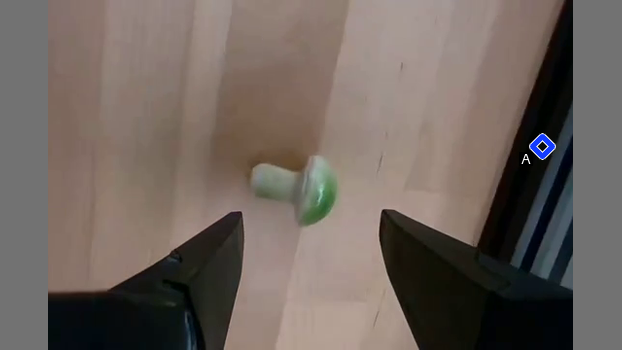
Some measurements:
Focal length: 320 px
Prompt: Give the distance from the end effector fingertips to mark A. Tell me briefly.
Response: The distance from the fingertips to mark A is 12.5 cm.

